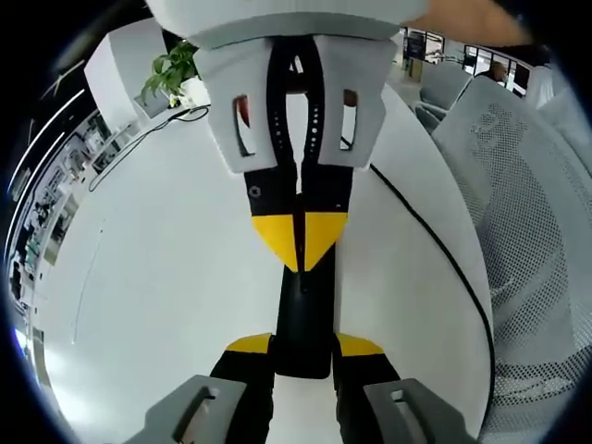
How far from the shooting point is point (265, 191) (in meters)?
0.091

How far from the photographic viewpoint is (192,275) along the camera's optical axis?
16.8 cm

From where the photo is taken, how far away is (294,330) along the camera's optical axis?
129mm

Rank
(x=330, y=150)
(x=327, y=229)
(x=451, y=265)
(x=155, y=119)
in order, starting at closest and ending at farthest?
(x=330, y=150) < (x=327, y=229) < (x=451, y=265) < (x=155, y=119)

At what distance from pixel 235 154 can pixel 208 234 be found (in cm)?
13.9

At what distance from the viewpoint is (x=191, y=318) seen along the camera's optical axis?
5.74 inches

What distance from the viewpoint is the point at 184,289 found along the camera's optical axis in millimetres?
161

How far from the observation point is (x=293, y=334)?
12.7 cm

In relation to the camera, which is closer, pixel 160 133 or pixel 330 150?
pixel 330 150

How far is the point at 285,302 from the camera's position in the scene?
0.142 metres

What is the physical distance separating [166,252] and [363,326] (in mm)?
219

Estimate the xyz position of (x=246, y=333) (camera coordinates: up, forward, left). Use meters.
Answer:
(-0.079, 0.137, 0.047)

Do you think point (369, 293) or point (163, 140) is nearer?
point (369, 293)

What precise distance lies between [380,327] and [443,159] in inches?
10.28

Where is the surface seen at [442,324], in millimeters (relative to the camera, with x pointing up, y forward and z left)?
(-74, 120, -114)

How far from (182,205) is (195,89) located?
0.538 meters

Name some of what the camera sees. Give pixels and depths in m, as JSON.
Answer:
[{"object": "smooth white table", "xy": [157, 278], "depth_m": 0.169}]

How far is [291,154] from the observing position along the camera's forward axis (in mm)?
90
